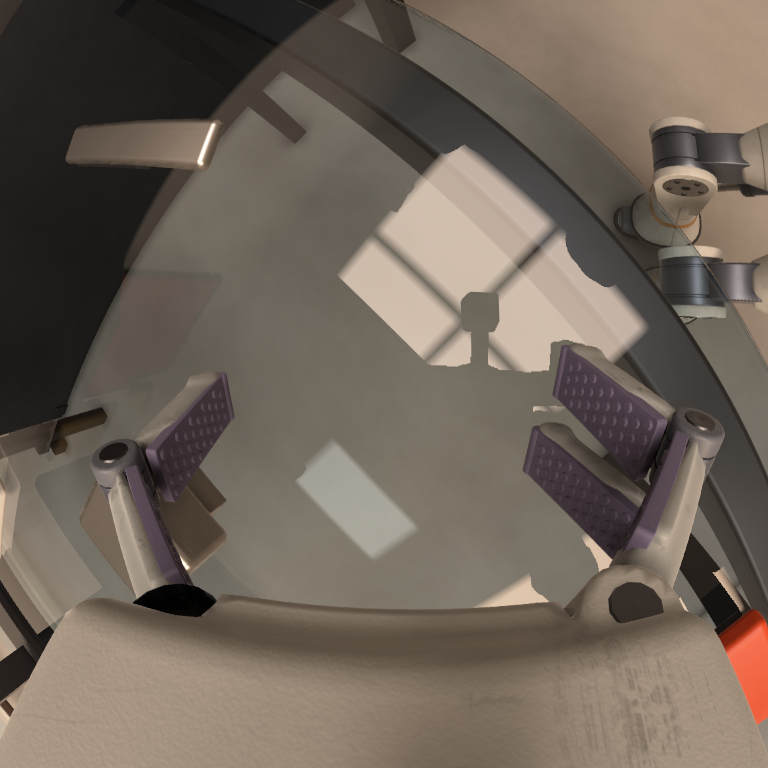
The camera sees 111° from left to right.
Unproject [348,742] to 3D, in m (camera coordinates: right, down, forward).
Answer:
(-0.003, 0.030, 0.023)

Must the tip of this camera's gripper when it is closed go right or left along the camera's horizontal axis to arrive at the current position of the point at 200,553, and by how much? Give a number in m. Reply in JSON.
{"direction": "left", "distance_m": 0.069}

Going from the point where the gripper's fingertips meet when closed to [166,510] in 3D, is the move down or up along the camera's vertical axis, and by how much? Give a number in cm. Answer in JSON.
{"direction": "down", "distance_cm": 4.0}

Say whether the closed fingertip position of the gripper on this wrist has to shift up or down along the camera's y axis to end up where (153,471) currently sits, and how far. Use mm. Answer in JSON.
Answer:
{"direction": "down", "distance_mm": 18}

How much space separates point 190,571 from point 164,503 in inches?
1.04

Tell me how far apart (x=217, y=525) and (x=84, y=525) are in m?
0.07

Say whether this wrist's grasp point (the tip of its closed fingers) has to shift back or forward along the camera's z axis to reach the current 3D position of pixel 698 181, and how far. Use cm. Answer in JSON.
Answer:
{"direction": "forward", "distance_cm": 20.5}

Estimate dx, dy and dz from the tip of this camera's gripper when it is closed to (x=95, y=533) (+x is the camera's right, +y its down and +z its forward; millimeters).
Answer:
(-125, 57, -4)

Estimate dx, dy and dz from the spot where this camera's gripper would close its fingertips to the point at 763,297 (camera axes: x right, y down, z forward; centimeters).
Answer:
(42.6, -10.3, 16.3)

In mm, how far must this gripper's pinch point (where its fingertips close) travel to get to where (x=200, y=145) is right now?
135

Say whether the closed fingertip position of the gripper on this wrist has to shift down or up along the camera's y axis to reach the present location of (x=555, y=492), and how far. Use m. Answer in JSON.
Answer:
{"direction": "down", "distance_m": 0.029}

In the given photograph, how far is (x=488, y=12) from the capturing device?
0.67 metres

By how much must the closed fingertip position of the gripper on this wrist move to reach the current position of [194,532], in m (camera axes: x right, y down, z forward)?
(-0.073, 0.049, -0.004)

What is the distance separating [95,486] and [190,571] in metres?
0.05

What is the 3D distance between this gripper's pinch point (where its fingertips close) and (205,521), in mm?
86

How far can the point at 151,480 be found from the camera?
0.300 feet

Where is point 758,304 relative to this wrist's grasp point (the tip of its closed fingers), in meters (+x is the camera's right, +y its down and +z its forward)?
(0.433, -0.098, 0.176)

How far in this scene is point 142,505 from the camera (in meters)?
0.07

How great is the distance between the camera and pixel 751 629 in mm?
65

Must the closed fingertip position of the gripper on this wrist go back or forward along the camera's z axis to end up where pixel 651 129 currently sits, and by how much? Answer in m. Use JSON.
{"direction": "forward", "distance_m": 0.234}
